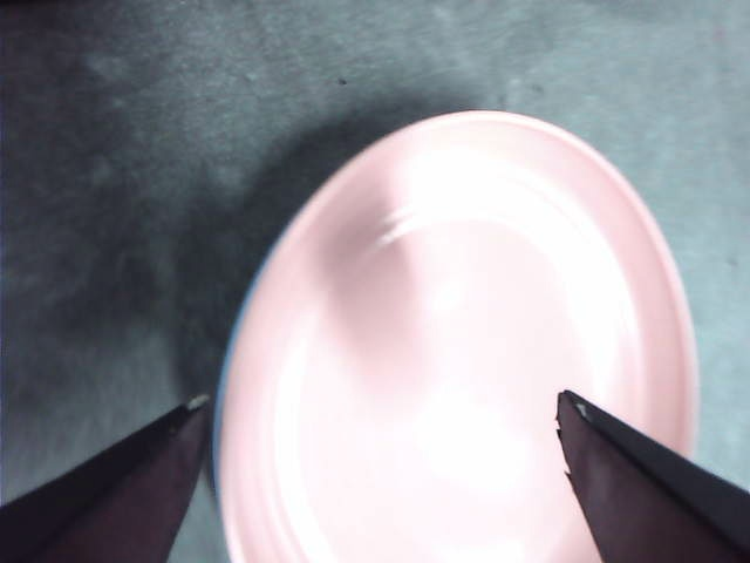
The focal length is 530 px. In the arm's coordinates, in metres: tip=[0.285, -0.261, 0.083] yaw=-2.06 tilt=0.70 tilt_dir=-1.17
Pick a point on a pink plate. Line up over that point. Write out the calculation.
Pink plate: pixel (469, 340)
Spot straight below the gripper: (311, 399)
Gap right in the picture ≈ 0.064 m
Gap up in the picture ≈ 0.020 m
Picture right, in the arm's axes = (cos(yaw), sin(yaw)) = (cos(-2.06), sin(-2.06)) = (-0.470, -0.883)
Picture up, in the arm's axes = (-sin(yaw), cos(yaw)) = (0.883, -0.470)
Move = gap right × picture right + gap up × picture up = 0.064 × (-0.470, -0.883) + 0.020 × (0.883, -0.470) = (-0.012, -0.066) m
Target = tip + move = (0.285, -0.261) + (-0.012, -0.066) = (0.273, -0.327) m
Length of the move = √((-0.012)² + (-0.066)²) = 0.067 m
Lined up already (within 0.02 m)? 0.067 ≥ 0.02, so no
